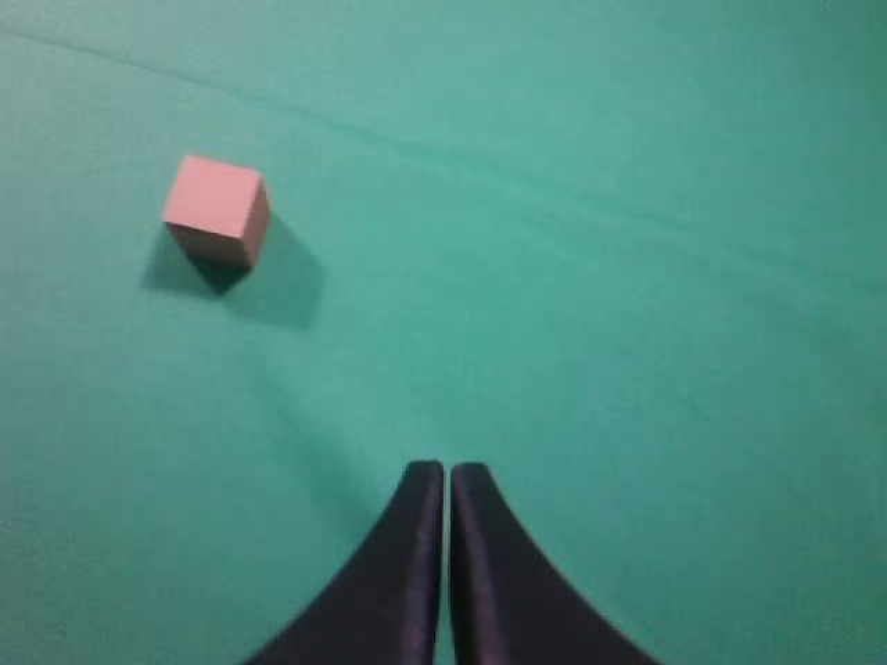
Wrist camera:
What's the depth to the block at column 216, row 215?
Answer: 267 mm
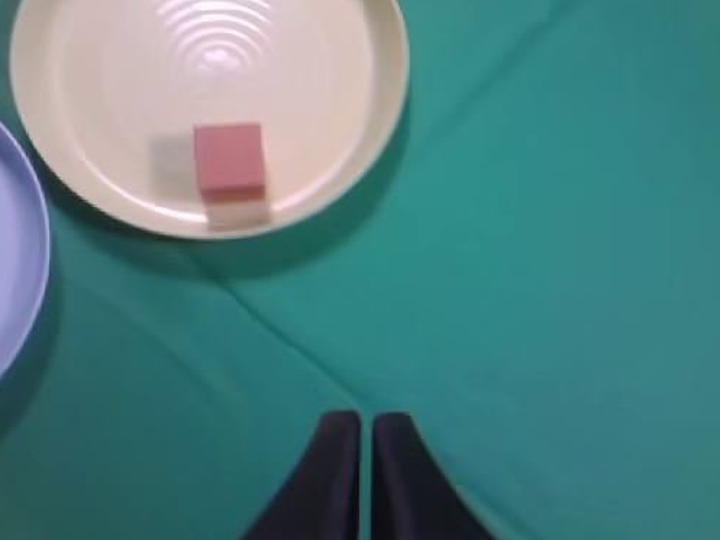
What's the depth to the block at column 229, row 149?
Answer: 326 mm
